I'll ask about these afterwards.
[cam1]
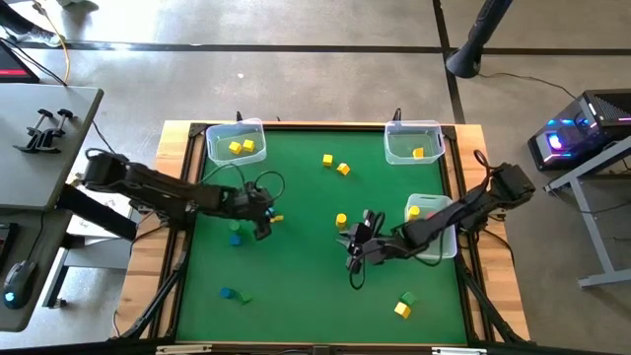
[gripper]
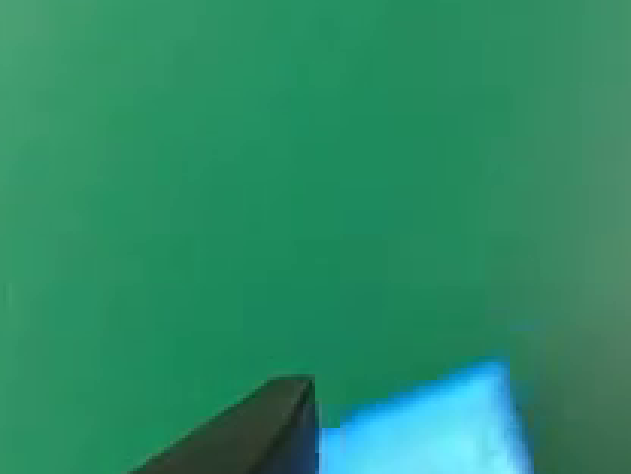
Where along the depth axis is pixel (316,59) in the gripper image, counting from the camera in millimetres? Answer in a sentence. Looking through the camera, pixel (316,59) in the gripper image is about 162 mm away.
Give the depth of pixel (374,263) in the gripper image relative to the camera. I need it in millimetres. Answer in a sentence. The camera is separated from pixel (374,263) in the gripper image by 151 mm.
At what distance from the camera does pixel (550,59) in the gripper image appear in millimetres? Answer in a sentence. The camera sees pixel (550,59) in the gripper image at a depth of 155 mm.
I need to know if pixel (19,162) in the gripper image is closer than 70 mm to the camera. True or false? false
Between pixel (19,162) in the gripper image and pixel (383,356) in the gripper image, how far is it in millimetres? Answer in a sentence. Measured point to point, pixel (383,356) in the gripper image and pixel (19,162) in the gripper image are 67 mm apart.
